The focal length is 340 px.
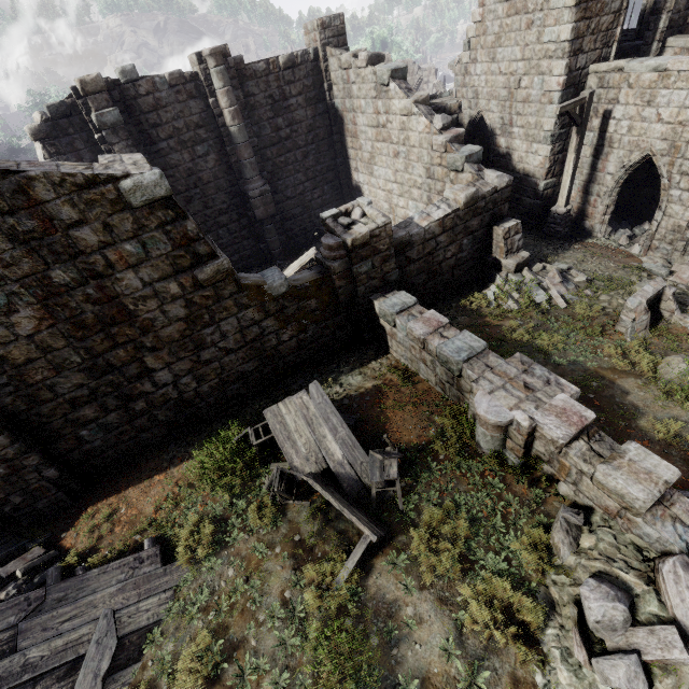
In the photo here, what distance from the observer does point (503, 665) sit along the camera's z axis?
452cm

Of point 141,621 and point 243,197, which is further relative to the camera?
point 243,197

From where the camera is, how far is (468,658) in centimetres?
464

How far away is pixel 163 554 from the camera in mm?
6660

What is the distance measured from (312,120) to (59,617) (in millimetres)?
17900

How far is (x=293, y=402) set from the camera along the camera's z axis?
311 inches

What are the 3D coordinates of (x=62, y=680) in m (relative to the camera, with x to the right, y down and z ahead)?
(-4.15, 4.96, 5.08)

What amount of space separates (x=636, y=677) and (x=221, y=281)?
874cm

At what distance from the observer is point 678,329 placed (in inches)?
331

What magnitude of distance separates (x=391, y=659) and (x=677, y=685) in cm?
324

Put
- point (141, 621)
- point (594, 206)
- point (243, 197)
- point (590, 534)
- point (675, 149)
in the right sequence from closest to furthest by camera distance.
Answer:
point (590, 534), point (141, 621), point (675, 149), point (594, 206), point (243, 197)

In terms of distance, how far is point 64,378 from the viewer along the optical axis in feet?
23.1

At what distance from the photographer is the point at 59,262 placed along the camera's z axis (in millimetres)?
6062

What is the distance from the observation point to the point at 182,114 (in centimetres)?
1323

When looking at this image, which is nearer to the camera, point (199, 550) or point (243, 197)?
point (199, 550)

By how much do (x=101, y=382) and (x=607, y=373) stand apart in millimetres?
11257

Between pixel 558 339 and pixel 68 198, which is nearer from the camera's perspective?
pixel 68 198

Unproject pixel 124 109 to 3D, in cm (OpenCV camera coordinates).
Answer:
(-776, -830, 1215)

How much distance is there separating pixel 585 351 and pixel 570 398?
341 cm

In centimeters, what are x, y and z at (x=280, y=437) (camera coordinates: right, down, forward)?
(-141, 205, 759)

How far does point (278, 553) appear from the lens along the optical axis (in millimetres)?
6242

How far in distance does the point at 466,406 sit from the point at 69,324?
26.7 ft

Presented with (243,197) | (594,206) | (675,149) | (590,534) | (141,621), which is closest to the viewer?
(590,534)
